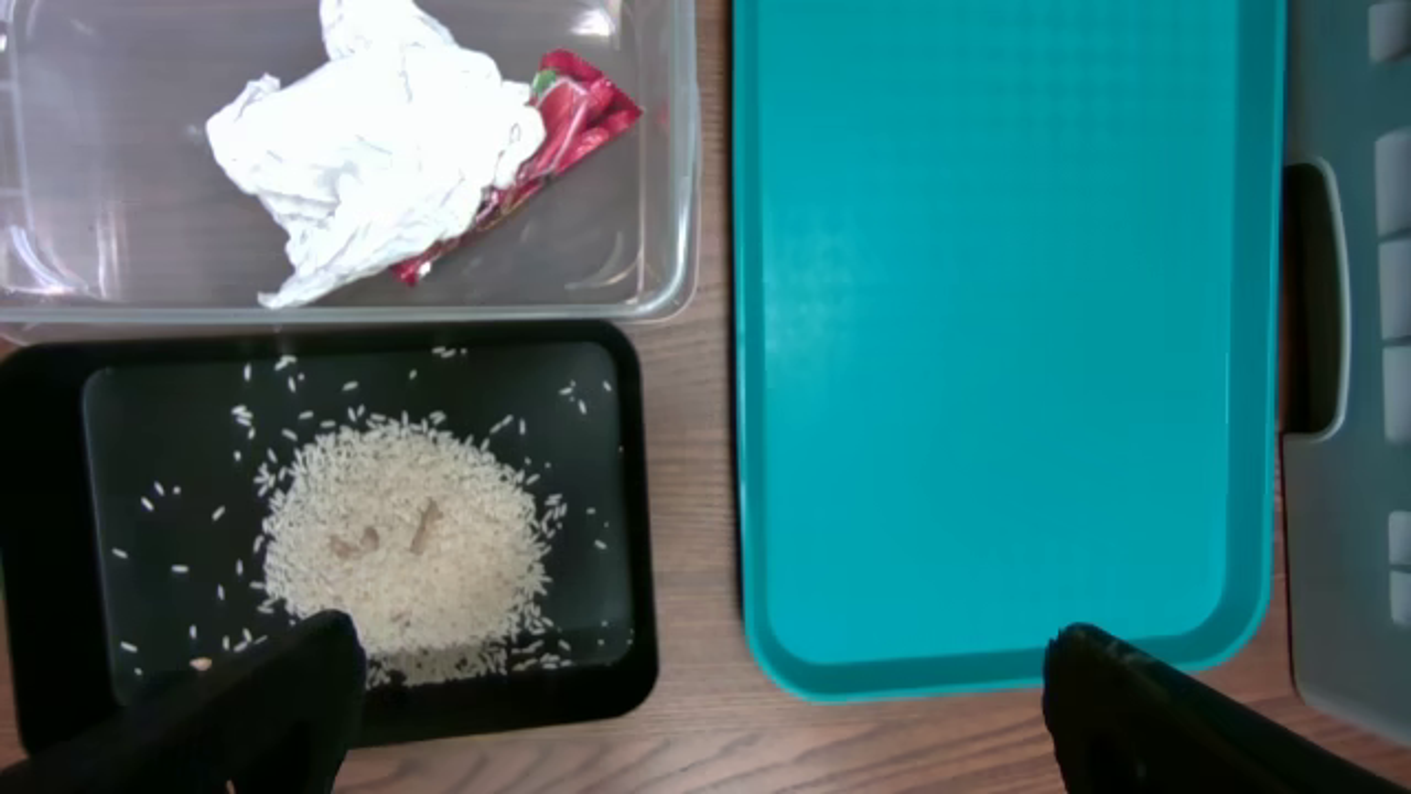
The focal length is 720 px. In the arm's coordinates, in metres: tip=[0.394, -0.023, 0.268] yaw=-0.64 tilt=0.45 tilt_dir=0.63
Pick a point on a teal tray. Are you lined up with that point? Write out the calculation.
Teal tray: at (1006, 155)
Going straight down, the gripper lands at: (629, 449)
Offset right in the picture ≈ 0.199 m
Offset up in the picture ≈ 0.157 m
Picture right, in the arm's axes = (cos(yaw), sin(yaw)) = (cos(-0.64), sin(-0.64)) = (0.802, -0.597)
Picture up, in the arm's axes = (-sin(yaw), cos(yaw)) = (0.597, 0.802)
Move = offset right × picture right + offset up × picture up = 0.199 × (0.802, -0.597) + 0.157 × (0.597, 0.802) = (0.253, 0.007) m
New position = tip + move = (0.394, -0.023) + (0.253, 0.007) = (0.647, -0.016) m
Distance to move = √(0.253² + 0.007²) = 0.253 m
Lined up (within 0.02 m)? 0.253 ≥ 0.02, so no
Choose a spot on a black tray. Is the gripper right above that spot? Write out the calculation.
Black tray: at (115, 406)
Going straight down, the gripper lands at: (629, 449)
Offset right in the picture ≈ -0.239 m
Offset up in the picture ≈ 0.021 m
Picture right, in the arm's axes = (cos(yaw), sin(yaw)) = (cos(-0.64), sin(-0.64)) = (0.802, -0.597)
Picture up, in the arm's axes = (-sin(yaw), cos(yaw)) = (0.597, 0.802)
Move = offset right × picture right + offset up × picture up = -0.239 × (0.802, -0.597) + 0.021 × (0.597, 0.802) = (-0.179, 0.160) m
New position = tip + move = (0.394, -0.023) + (-0.179, 0.160) = (0.215, 0.137) m
Distance to move = √((-0.179)² + 0.160²) = 0.240 m
Lined up (within 0.02 m)? 0.240 ≥ 0.02, so no
